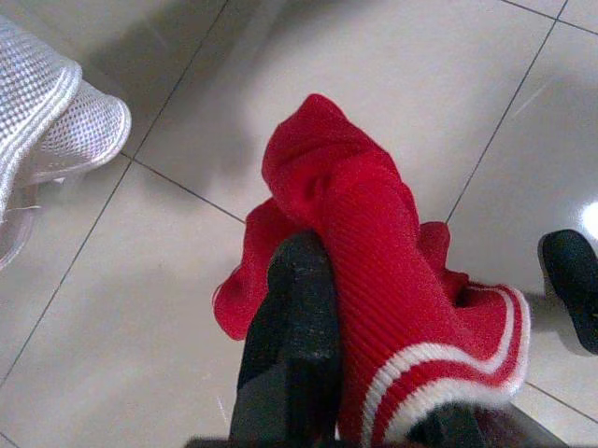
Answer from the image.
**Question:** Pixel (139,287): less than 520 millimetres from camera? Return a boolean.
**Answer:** false

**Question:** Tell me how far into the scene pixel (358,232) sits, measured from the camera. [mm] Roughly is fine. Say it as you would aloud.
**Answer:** seventy millimetres

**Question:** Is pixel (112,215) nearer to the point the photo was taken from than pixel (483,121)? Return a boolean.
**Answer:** false

